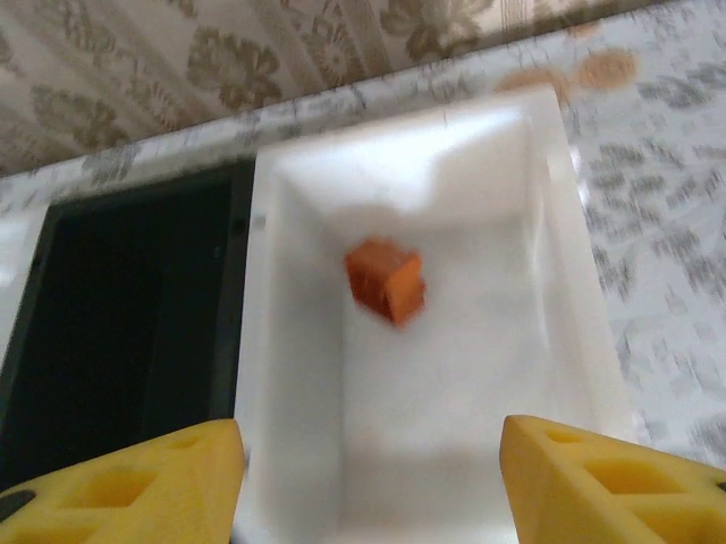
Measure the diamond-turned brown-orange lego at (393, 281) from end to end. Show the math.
Physical span ≈ 4.2 cm
Edges: (349, 253), (424, 300)
Span in the image = √((424 - 349)² + (300 - 253)²) = 89 px
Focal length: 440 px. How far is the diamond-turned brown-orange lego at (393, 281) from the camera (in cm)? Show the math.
Distance from the camera = focal length × physical span / span in the image = 440 × 4.2 / 89 = 20.8 cm
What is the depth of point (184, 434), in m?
0.082
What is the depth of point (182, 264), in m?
0.272
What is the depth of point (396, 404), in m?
0.209
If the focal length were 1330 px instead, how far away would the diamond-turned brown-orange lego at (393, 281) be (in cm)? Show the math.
Distance from the camera = focal length × physical span / span in the image = 1330 × 4.2 / 89 = 62.8 cm
